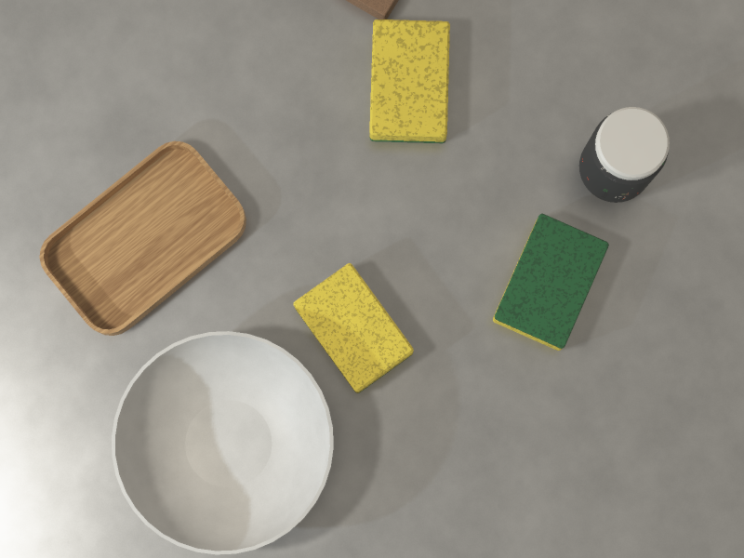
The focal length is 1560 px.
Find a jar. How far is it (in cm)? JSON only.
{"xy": [624, 154], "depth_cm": 128.2}
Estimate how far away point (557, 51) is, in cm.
140.4
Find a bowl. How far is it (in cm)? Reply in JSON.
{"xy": [222, 443], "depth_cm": 135.5}
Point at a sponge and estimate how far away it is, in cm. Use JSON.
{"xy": [551, 282], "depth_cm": 134.8}
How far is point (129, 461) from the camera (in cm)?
132.2
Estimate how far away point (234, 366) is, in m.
1.35
